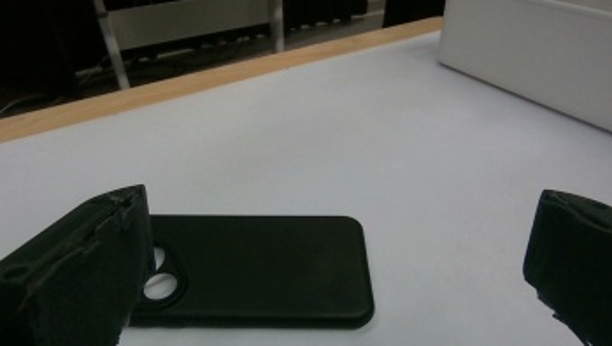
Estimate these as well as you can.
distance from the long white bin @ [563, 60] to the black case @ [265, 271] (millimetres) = 338
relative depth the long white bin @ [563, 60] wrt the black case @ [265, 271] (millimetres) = 144
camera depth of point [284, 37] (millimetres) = 2390
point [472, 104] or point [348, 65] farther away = point [348, 65]
